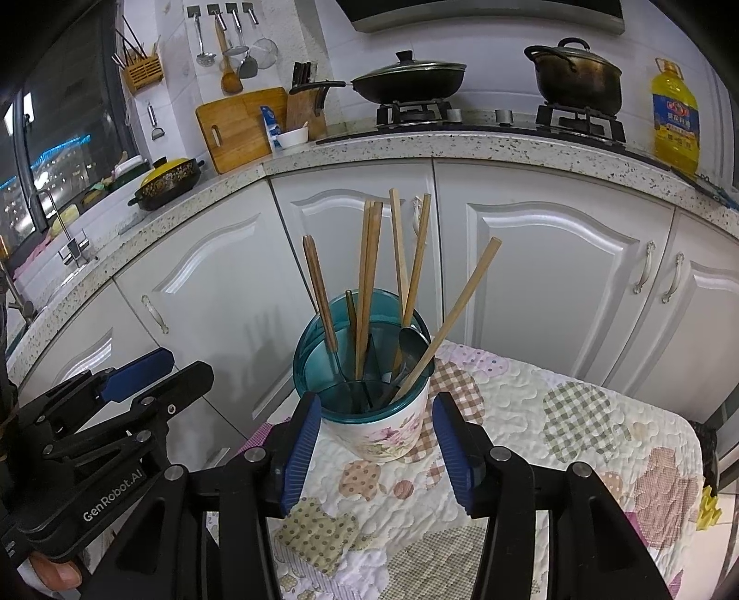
Could you figure out which of the white floral utensil cup at <379, 434> and the quilted tablecloth at <578, 416> is farther away?
=> the quilted tablecloth
Could you work out the distance between the quilted tablecloth at <578, 416> and the metal spoon at <409, 342> (m)? Roughly is fine.
=> 0.24 meters
need distance the point at <270, 256> to the white floral utensil cup at <379, 434>
Report lengths in m. Roughly is fine.
=> 0.66 meters
I need to know which of the metal spoon at <409, 342> and the point at <251, 230> is farther from the camera.
=> the point at <251, 230>
Is the point at <393, 91> less than 0.4 meters out from the lens? True or false?
=> false
What is the distance between the point at <265, 560> and the point at <412, 287>, measured point to point (m)? Roughly is fine.
=> 0.20 meters
Estimate the distance from the camera to the point at <412, 287>. Report lengths in m. Roughly is fine.
=> 0.22 meters
